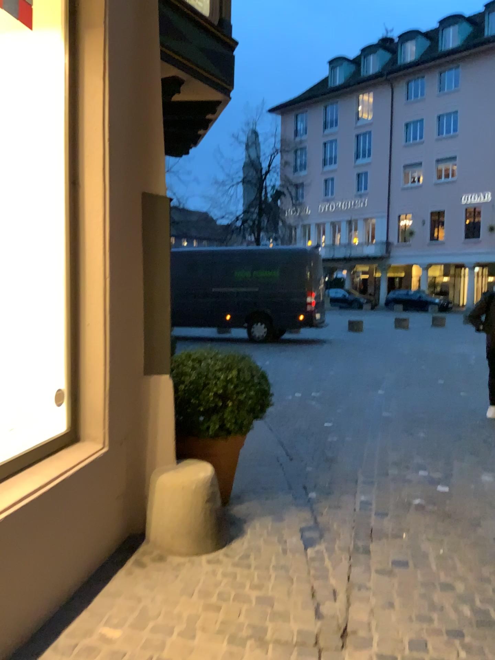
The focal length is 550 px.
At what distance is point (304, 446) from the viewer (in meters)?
4.89

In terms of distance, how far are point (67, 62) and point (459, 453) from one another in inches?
161

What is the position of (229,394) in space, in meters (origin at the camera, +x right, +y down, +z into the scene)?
(-0.10, 0.44, 3.39)

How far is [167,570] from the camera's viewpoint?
2668 millimetres

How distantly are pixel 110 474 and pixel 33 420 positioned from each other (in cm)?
47

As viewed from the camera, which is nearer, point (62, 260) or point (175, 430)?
point (62, 260)

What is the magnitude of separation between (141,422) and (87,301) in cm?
77

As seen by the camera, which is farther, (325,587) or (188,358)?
(188,358)

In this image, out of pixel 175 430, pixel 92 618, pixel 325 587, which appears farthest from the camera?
pixel 175 430

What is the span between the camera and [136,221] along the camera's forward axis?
9.48ft

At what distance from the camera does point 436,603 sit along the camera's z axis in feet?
8.00

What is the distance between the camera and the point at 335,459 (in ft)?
15.0

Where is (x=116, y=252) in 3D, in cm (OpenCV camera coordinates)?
(-65, -35, 274)

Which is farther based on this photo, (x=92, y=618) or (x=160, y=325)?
(x=160, y=325)

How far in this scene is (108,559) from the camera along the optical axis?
275cm

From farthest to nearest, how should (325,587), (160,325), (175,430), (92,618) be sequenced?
1. (175,430)
2. (160,325)
3. (325,587)
4. (92,618)

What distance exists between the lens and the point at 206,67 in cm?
439

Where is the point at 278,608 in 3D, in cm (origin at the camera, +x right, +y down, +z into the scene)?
(14, 125, 240)

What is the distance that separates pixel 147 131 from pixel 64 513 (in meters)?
1.90

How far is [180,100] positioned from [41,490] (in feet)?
11.3

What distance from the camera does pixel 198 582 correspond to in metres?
2.57

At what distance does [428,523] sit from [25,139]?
121 inches

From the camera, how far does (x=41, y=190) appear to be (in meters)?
2.60
